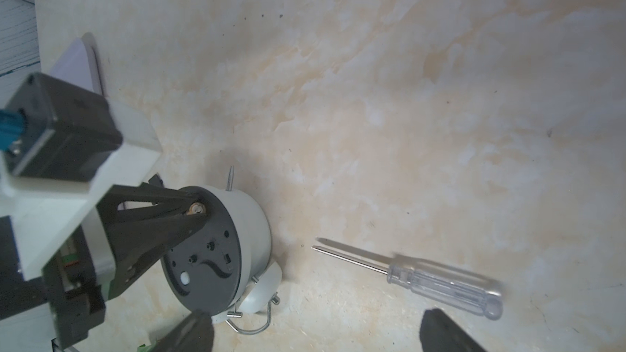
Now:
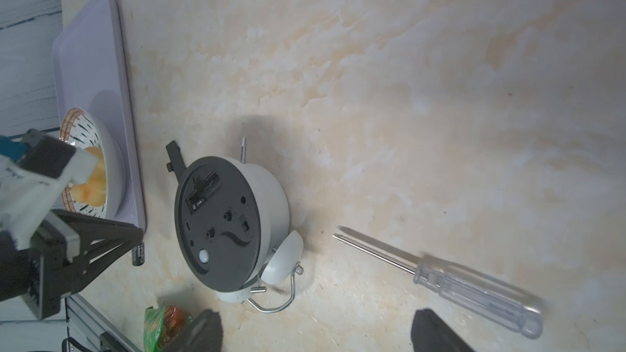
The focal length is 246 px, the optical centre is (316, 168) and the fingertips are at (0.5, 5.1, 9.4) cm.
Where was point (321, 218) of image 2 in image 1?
[300, 233]
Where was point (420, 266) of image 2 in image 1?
[391, 266]
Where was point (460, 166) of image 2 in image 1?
[416, 169]
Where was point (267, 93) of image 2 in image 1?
[240, 121]
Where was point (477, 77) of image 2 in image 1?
[420, 89]
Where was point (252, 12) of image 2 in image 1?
[220, 49]
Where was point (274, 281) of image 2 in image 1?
[255, 310]
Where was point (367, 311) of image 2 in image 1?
[351, 317]
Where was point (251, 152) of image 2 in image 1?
[234, 179]
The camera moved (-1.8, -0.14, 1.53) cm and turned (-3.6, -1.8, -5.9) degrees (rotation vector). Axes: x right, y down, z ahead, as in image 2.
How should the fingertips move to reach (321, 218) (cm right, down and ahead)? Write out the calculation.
In image 1: (300, 233)
Lens distortion: small
With the camera's turn undone = (300, 233) rotated by (3.6, 1.8, 5.9) degrees = (302, 215)
Disparity in x = 302 - 321 = -19 px
Pixels from centre = 302 - 316 = -14 px
Depth = (focal length * move right - pixels from centre * move ahead) / disparity = (246 * (-1.8) - (-14) * 1.53) / (-19) = (-442.8 - (-21.42)) / (-19) = -421.38 / (-19) = 22.2 cm
Right of the camera ≈ 0.4 cm
Down from the camera ≈ 4.2 cm
Offset = (right, down, depth) - fingertips = (0.4, 4.2, 22.2) - (0.5, 5.1, 9.4) = (-0.1, -0.9, 12.8) cm
Between the fingers? no
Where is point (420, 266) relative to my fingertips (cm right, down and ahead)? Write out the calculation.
In image 1: (391, 266)
Lens distortion: small
With the camera's turn undone = (391, 266) rotated by (3.6, 1.8, 5.9) degrees = (388, 257)
Disparity in x = 388 - 420 = -32 px
Pixels from centre = 388 - 316 = 72 px
Depth = (focal length * move right - pixels from centre * move ahead) / disparity = (246 * (-1.8) - 72 * 1.53) / (-32) = (-442.8 - 110.16) / (-32) = -552.96 / (-32) = 17.3 cm
Right of the camera ≈ 7.3 cm
Down from the camera ≈ 6.4 cm
Offset = (right, down, depth) - fingertips = (7.3, 6.4, 17.3) - (0.5, 5.1, 9.4) = (6.8, 1.3, 7.9) cm
Between the fingers? no
